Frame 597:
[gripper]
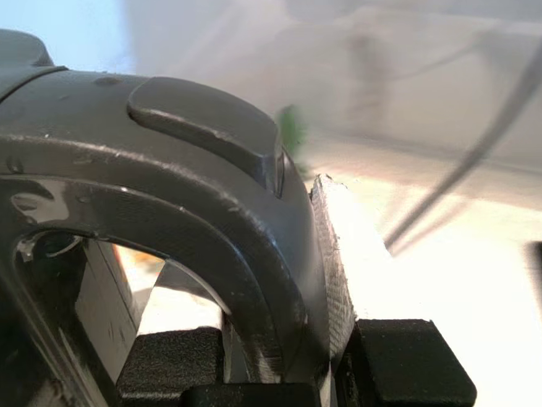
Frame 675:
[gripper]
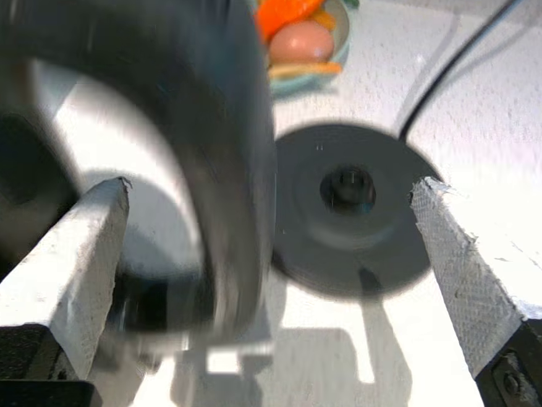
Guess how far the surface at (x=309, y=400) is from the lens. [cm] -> 22 centimetres
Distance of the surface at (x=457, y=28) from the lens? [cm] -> 43 centimetres
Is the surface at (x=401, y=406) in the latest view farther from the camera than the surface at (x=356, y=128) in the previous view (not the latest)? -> No
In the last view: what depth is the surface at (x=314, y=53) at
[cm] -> 35 centimetres
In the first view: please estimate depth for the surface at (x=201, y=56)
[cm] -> 41 centimetres
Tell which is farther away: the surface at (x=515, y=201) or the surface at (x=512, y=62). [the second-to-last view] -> The surface at (x=515, y=201)
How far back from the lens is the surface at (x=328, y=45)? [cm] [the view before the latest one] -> 39 centimetres
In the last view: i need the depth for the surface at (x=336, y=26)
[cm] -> 40 centimetres
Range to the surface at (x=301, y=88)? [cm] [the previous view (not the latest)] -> 41 centimetres
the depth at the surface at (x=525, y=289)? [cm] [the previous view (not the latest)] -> 40 centimetres
